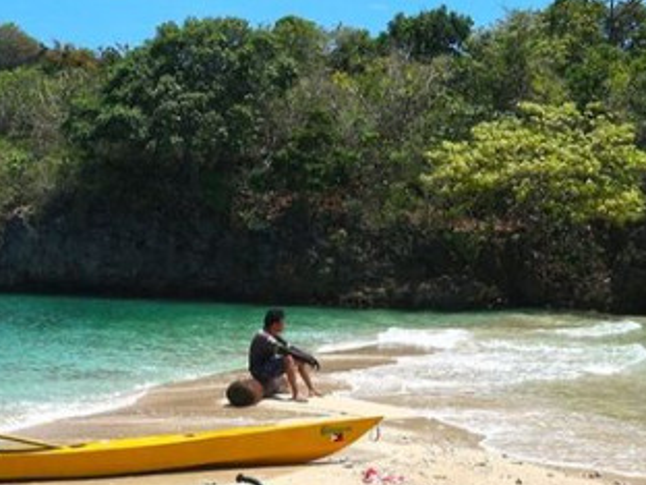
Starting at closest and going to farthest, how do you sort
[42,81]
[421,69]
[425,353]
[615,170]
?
[425,353] → [615,170] → [421,69] → [42,81]

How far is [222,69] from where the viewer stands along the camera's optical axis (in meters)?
37.0

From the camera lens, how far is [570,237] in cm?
3581

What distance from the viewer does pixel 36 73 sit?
188 ft

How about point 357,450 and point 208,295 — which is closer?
point 357,450

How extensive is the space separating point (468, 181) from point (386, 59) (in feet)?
43.2

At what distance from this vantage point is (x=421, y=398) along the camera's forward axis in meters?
15.1

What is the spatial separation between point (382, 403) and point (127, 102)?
24.7 meters

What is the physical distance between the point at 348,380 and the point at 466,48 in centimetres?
3417

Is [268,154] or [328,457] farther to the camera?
[268,154]

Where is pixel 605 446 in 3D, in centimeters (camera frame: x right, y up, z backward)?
(278, -202, -1191)

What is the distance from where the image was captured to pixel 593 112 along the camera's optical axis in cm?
3752

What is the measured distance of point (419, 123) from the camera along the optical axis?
3918 centimetres

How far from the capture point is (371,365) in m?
19.1

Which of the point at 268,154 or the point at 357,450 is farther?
the point at 268,154

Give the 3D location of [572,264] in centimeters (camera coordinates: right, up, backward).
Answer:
(739, -64, -3576)

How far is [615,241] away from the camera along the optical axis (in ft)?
120

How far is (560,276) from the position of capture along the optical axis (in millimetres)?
35893

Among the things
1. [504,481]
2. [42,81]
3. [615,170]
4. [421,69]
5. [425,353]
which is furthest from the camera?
[42,81]

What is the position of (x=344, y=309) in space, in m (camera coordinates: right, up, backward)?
(0.61, -2.03, -35.57)

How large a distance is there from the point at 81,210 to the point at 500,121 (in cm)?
1450

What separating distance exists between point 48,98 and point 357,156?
1722 cm

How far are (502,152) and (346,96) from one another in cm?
735
